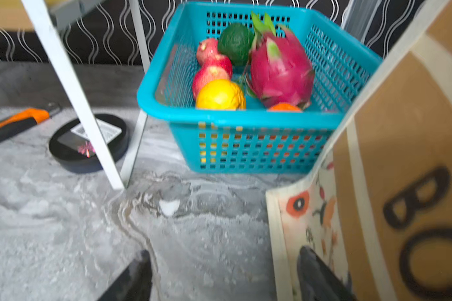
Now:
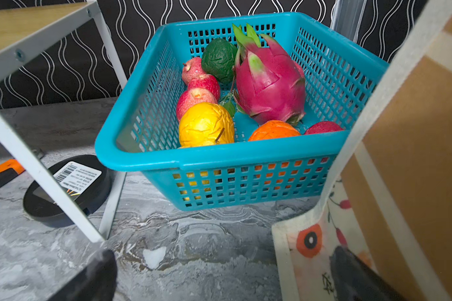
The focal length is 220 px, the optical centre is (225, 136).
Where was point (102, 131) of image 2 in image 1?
[142, 85]
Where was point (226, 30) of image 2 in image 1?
[243, 17]
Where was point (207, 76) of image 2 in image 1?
[222, 57]
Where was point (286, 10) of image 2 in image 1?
[302, 5]
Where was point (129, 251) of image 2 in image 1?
[147, 200]
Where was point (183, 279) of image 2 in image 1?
[195, 227]
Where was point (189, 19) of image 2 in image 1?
[209, 0]
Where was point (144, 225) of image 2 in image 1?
[160, 181]
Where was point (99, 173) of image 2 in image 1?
[119, 130]
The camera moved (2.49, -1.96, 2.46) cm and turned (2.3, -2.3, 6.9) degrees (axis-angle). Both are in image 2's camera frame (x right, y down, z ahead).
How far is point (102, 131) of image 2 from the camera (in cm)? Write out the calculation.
In image 1: (142, 85)
Lens distortion: small
With the camera's turn undone = (142, 85) rotated by (-2.3, 2.3, -6.9) degrees = (148, 104)
Parallax in x = 148 - 102 = 46 px
Pixels from centre = 148 - 225 = -77 px
Depth = (focal length × move right - pixels from centre × move ahead) / parallax = (220 × 2.49 - (-77) × 2.46) / 46 = (547.8 - (-189.42)) / 46 = 737.22 / 46 = 16.0 cm
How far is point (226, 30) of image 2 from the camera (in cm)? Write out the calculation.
In image 1: (243, 17)
Lens distortion: small, but non-square pixels can throw off triangulation
Depth by eye ≈ 40.9 cm
